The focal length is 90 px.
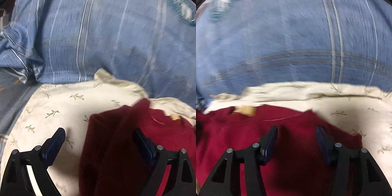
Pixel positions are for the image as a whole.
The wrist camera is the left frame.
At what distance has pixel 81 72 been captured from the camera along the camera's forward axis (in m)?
0.196

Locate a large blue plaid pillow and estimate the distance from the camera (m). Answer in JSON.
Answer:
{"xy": [112, 45], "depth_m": 0.150}

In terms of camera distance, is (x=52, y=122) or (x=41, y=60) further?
(x=41, y=60)

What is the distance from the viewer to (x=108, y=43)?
0.150 meters

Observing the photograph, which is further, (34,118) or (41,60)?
(41,60)

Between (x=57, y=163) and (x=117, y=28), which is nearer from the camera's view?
(x=57, y=163)

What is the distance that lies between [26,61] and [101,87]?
177mm

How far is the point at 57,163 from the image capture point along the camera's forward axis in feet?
0.298

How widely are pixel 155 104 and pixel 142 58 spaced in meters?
0.104

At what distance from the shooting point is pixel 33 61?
162mm

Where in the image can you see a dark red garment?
(173, 135)

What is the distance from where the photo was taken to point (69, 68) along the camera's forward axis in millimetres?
198

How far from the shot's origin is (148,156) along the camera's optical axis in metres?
0.062

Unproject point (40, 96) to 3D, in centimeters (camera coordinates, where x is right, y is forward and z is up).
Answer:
(-11.9, 16.6, 0.4)

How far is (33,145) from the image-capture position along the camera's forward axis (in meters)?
0.100

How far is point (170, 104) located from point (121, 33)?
0.676 feet

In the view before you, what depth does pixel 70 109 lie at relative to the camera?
143 millimetres

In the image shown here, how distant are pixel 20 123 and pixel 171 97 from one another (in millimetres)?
350

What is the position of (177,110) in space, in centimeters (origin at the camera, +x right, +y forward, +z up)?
(21.0, 17.8, -3.0)
